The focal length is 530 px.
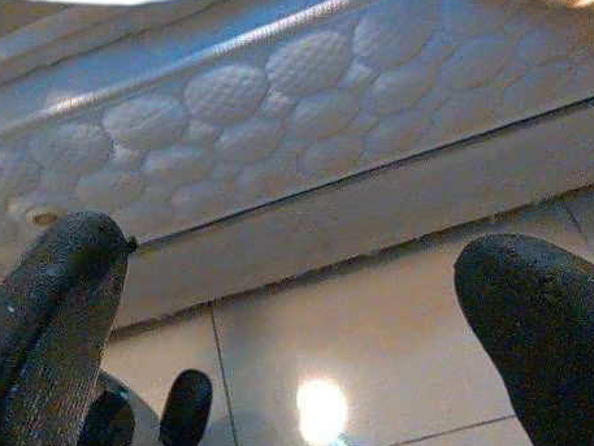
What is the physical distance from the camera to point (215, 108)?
0.408 metres

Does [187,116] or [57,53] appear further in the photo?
[187,116]

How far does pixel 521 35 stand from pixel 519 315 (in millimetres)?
399

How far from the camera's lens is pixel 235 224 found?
567mm

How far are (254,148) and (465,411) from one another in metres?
0.454

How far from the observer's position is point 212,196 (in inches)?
19.91

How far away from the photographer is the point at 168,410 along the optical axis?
2.287ft

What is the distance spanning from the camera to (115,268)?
0.095 m

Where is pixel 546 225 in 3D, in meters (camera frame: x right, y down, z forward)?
(0.342, 0.003, 0.760)

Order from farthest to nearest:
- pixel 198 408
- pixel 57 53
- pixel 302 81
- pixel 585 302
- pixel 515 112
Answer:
1. pixel 198 408
2. pixel 515 112
3. pixel 302 81
4. pixel 57 53
5. pixel 585 302

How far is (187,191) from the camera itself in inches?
19.27

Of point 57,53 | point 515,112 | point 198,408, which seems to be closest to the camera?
point 57,53

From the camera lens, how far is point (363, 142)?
1.616 ft

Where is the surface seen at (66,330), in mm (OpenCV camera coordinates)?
(-32, 15, 72)

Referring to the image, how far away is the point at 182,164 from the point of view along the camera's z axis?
453 millimetres

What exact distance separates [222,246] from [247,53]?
279mm

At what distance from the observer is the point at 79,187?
449 mm

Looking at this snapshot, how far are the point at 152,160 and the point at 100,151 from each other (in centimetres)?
4.4

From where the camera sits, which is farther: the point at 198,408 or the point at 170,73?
the point at 198,408

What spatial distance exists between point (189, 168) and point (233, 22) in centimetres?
14.6

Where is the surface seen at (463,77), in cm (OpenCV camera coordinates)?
(13.8, -12.2, 45.1)

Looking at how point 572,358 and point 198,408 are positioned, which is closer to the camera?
point 572,358
